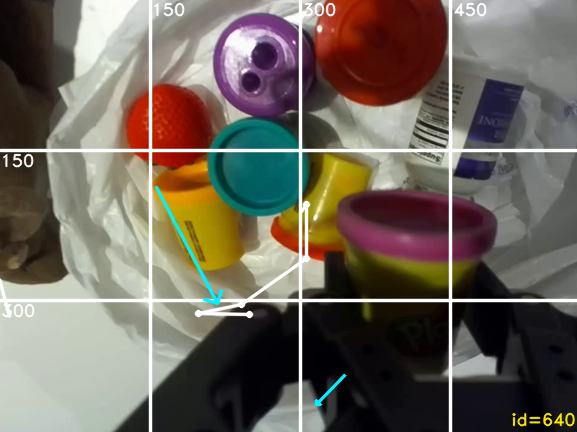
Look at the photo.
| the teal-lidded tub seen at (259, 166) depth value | 22.4 cm |
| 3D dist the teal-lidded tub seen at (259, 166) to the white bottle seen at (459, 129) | 10.0 cm |
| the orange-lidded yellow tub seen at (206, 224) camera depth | 25.2 cm |
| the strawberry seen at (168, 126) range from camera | 23.5 cm |
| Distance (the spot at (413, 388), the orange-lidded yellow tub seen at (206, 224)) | 18.5 cm |
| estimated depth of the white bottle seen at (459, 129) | 20.7 cm |
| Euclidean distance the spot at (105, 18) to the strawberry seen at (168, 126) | 8.1 cm |
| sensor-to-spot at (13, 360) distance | 37.2 cm |
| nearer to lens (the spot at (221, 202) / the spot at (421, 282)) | The spot at (421, 282) |
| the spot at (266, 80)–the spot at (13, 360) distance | 32.6 cm |
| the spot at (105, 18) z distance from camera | 25.9 cm |
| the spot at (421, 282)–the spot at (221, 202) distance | 14.6 cm |
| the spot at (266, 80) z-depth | 19.6 cm |
